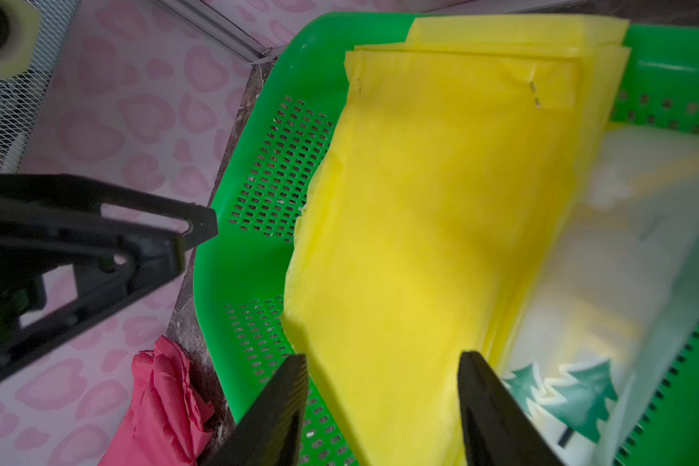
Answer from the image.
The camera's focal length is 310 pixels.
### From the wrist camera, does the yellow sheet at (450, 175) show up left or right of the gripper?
The yellow sheet at (450, 175)? right.

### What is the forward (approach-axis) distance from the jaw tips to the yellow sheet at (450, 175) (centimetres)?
8.3 cm.

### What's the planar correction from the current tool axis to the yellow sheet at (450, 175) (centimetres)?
It's 3.7 cm to the right and 2.7 cm up.

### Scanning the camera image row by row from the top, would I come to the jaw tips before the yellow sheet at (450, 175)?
No.

